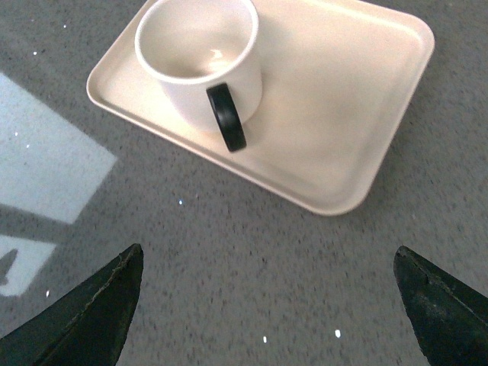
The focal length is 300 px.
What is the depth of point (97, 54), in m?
0.35
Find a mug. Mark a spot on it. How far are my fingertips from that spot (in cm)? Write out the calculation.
Where the fingertips would meet: pixel (268, 254), depth ≈ 10.0 cm
Mug: pixel (195, 45), depth ≈ 27.1 cm
Ahead = object depth - fingertip depth = 27.1 - 10.0 = 17.1 cm
Right of the fingertips ≈ -5.2 cm
Down from the fingertips ≈ -14.9 cm
Total distance = √(ahead² + right² + down²) = √(17.1² + (-5.2)² + (-14.9)²) = 23.3 cm
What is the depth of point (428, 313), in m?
0.08
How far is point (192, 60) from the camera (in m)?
0.29
